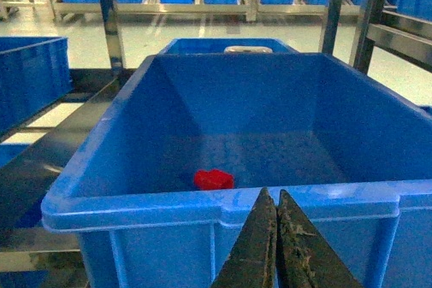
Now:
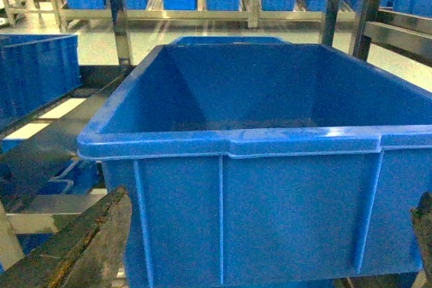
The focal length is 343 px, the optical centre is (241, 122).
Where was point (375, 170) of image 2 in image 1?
[391, 232]
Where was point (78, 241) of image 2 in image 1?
on the gripper
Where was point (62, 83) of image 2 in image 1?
[51, 89]
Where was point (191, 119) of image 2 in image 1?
[185, 133]
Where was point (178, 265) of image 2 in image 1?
out of view
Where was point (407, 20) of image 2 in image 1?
[413, 24]
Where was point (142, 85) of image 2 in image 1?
[129, 110]
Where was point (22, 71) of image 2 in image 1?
[6, 81]
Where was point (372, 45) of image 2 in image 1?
[376, 48]
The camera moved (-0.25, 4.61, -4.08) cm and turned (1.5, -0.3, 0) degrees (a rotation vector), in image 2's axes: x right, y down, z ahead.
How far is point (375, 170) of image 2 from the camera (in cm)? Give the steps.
Match in image 1: (391, 232)
Lens distortion: small
Without the rotation = (391, 232) rotated by (-1.5, 0.3, 0) degrees = (394, 242)
Parallax in y = 242 - 170 = 72 px
Pixels from centre = 242 - 122 = 120 px
Depth = (focal length × move down - pixels from centre × move ahead) / parallax = (343 × 4.61 - 120 × (-4.08)) / 72 = (1581.23 - (-489.6)) / 72 = 2070.83 / 72 = 28.8 cm
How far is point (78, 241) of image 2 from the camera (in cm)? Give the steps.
Match in image 1: it moves with the camera, so can't triangulate
Depth ≈ 7.2 cm
